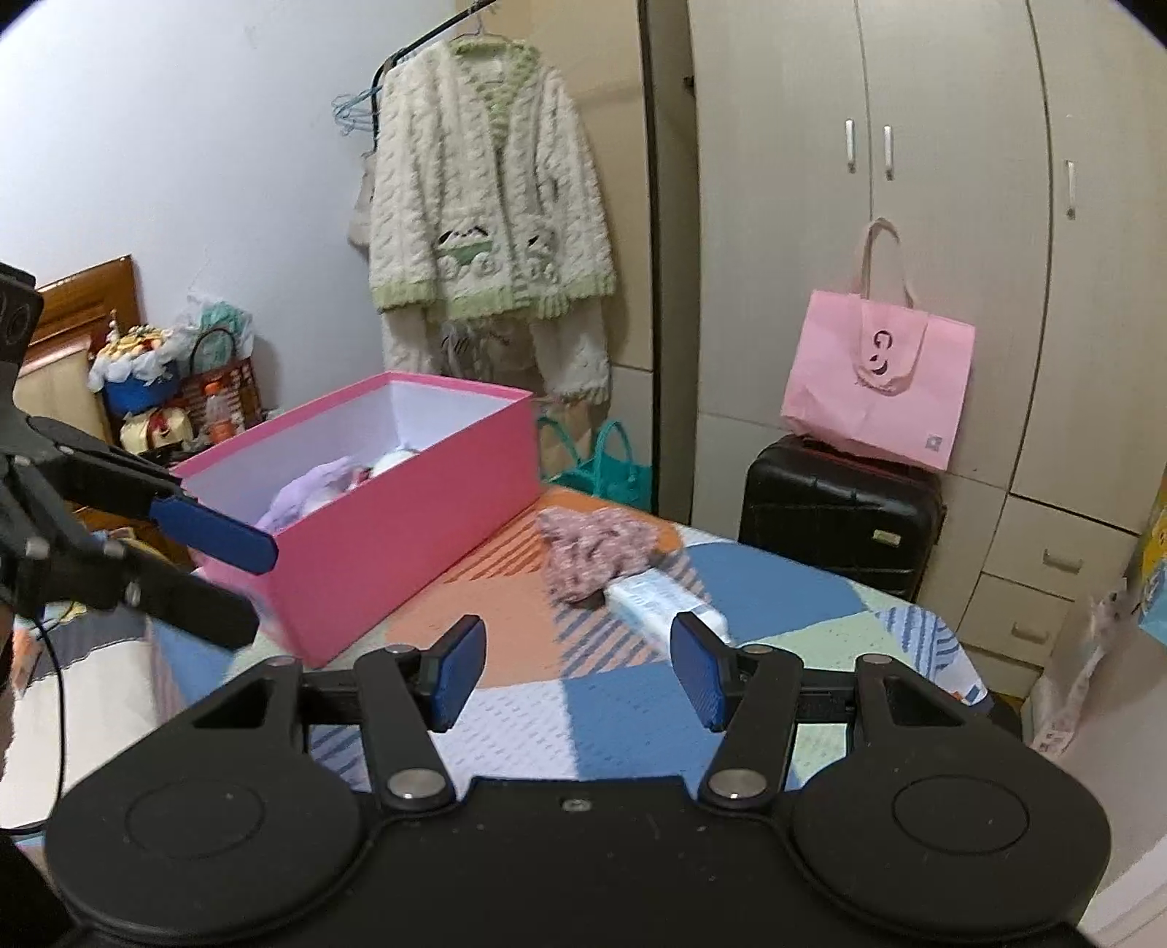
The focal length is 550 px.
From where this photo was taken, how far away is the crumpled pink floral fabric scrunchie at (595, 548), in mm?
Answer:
It's 387 millimeters away.
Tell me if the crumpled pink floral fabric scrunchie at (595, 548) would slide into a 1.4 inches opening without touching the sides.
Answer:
nope
